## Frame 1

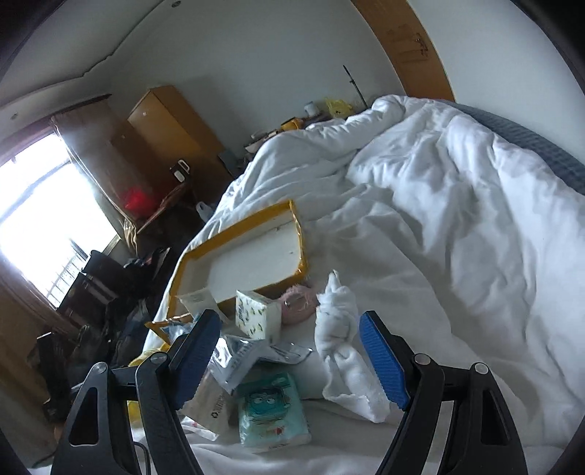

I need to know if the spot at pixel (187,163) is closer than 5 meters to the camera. yep
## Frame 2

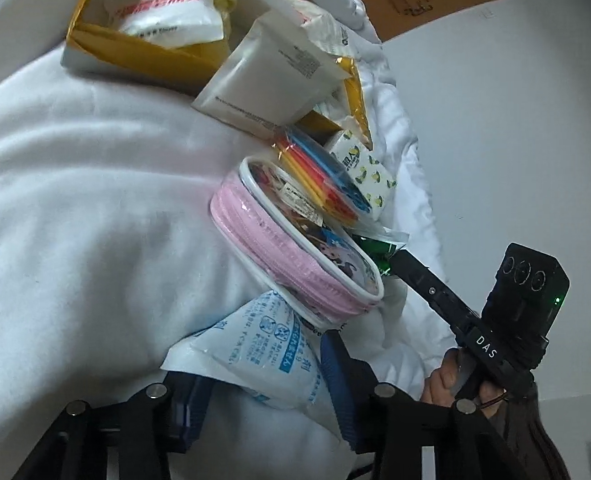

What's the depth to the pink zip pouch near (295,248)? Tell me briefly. I'd say 0.12 meters.
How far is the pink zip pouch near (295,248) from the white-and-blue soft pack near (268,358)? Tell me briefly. The distance is about 0.05 meters.
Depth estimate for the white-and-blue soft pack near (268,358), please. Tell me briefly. Approximately 0.10 meters.
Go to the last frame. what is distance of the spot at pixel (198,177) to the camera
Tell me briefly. 0.14 meters from the camera.
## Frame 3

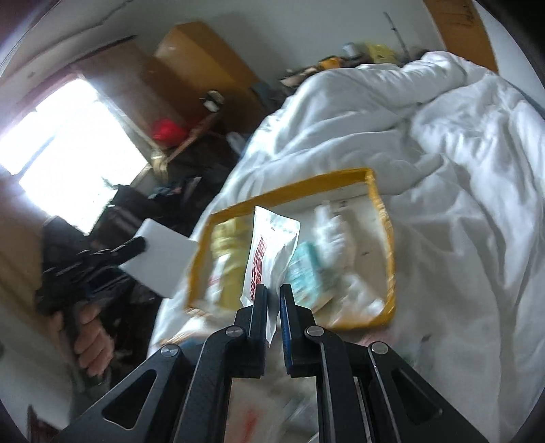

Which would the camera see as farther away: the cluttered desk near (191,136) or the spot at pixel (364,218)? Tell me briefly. The cluttered desk near (191,136), by depth.
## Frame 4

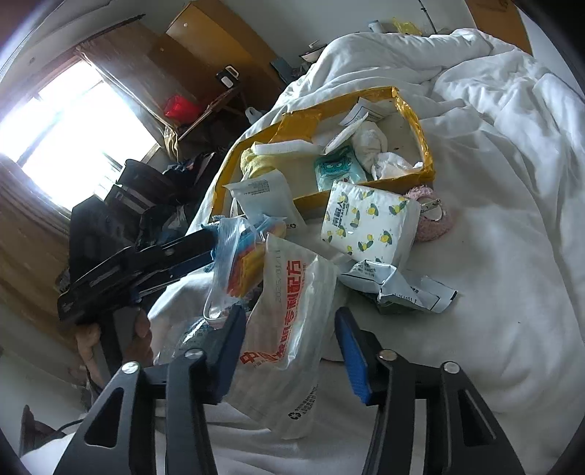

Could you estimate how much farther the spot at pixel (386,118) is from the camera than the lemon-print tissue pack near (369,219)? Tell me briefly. Around 0.11 meters deeper.
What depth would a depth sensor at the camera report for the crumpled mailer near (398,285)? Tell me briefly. Roughly 0.13 meters.
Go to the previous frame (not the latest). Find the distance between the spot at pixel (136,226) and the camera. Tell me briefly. Looks like 1.60 meters.
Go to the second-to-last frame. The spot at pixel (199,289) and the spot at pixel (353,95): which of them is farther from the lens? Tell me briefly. The spot at pixel (353,95).
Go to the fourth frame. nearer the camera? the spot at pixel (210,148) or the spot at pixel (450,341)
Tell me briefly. The nearer one is the spot at pixel (450,341).
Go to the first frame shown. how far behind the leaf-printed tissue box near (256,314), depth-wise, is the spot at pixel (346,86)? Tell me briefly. Roughly 1.78 meters farther from the camera.
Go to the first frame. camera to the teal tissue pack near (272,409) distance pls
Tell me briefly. I'd estimate 0.17 meters.
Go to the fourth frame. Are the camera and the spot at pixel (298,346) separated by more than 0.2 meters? nope
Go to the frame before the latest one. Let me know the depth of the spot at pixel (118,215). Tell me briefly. About 1.47 meters from the camera.
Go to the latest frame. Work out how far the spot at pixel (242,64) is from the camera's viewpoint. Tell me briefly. I'd estimate 1.56 meters.
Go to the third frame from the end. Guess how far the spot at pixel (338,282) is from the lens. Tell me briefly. 0.12 meters from the camera.
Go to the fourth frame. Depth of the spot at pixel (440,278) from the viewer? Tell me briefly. Close to 0.14 meters.
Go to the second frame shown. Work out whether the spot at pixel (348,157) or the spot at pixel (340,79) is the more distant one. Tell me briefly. The spot at pixel (348,157) is deeper.
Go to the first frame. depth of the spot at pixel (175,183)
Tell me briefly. Close to 2.28 meters.
